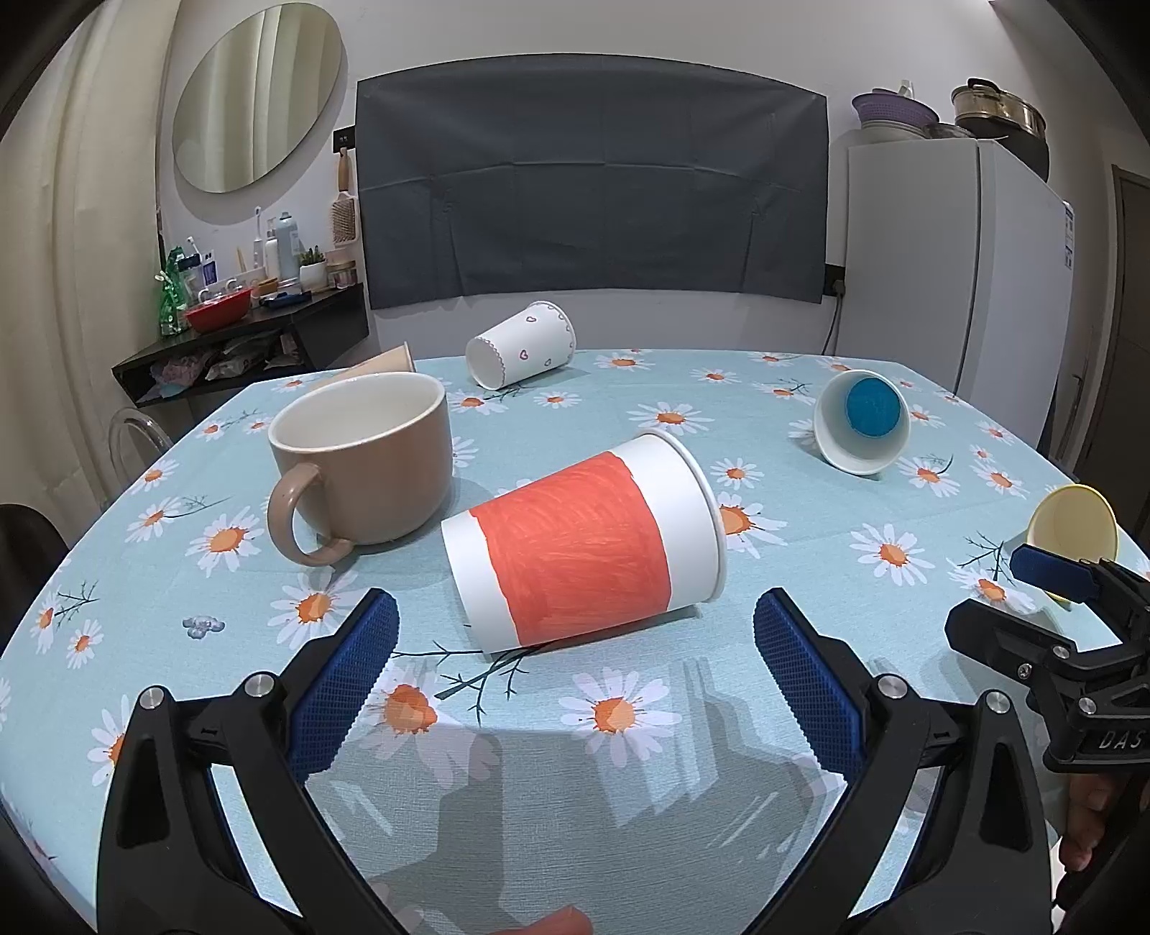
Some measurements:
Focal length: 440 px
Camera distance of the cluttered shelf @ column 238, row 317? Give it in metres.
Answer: 0.708 metres
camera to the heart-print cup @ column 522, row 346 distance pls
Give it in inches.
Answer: 15.5 inches
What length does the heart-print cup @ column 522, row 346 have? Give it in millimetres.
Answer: 109 millimetres
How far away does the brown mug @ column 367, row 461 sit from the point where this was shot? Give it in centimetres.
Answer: 17.6 centimetres
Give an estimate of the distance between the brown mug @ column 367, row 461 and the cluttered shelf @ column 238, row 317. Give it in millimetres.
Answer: 885 millimetres
